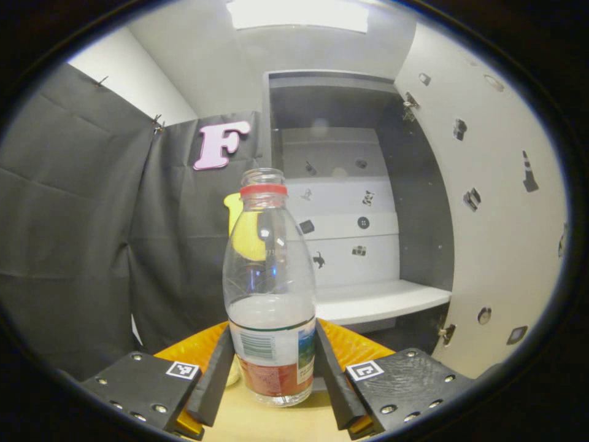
> Can you tell how far the spot at (429, 224) is from the camera? Round it.
0.41 m
> Would you say the spot at (205, 348) or the spot at (199, 116) is farther from the camera?
the spot at (199, 116)
> How far into the scene is the spot at (224, 360), counting from the camera? Round it.
0.09 m
